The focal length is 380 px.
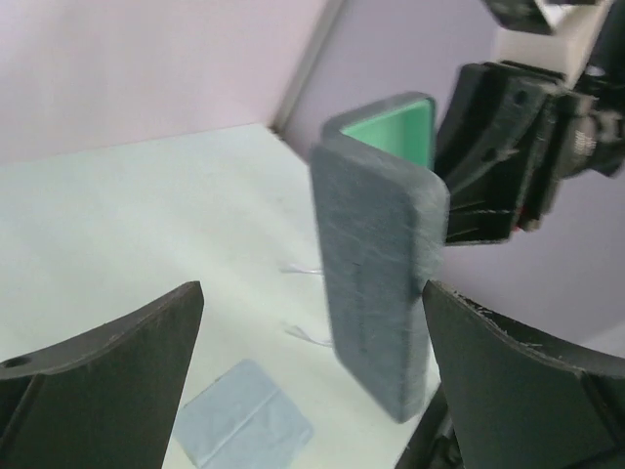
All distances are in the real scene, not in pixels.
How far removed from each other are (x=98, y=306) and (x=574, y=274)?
0.843m

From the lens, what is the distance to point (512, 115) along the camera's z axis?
0.695ft

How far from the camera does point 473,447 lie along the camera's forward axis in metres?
0.105

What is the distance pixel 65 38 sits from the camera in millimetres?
503

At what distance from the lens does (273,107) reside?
100.0cm

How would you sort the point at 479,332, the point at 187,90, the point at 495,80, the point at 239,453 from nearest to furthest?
the point at 479,332
the point at 495,80
the point at 239,453
the point at 187,90

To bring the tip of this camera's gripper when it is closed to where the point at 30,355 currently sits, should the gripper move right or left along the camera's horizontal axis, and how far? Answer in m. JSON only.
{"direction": "left", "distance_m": 0.059}

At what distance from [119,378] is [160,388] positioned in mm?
25

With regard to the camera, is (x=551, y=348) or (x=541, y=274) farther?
(x=541, y=274)

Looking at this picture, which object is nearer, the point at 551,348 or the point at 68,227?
the point at 551,348

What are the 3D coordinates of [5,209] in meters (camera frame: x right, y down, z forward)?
(-0.425, -0.038, 0.516)

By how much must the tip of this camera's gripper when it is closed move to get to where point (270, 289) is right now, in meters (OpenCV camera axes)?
(-0.073, 0.069, 0.486)

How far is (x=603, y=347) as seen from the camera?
2.541 ft

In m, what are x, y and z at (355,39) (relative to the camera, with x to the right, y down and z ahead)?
(0.091, -0.449, 0.860)

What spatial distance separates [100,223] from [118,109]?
0.209 metres

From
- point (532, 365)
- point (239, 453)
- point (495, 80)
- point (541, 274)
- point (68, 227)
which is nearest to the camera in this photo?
point (532, 365)

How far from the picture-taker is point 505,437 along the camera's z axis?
0.284 ft

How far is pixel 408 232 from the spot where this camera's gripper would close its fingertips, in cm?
4.2

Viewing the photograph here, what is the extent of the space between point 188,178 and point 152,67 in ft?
0.647

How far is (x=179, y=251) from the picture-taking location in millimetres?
602

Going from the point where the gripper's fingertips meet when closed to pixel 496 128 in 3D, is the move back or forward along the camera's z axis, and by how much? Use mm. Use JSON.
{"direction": "forward", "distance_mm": 68}

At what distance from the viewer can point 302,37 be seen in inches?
34.26

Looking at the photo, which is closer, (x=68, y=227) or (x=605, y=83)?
(x=605, y=83)

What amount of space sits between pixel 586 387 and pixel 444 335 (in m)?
0.066

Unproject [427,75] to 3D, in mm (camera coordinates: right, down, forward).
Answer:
(235, -341, 800)

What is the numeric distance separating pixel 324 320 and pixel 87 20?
555mm

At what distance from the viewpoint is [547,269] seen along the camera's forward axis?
30.80 inches
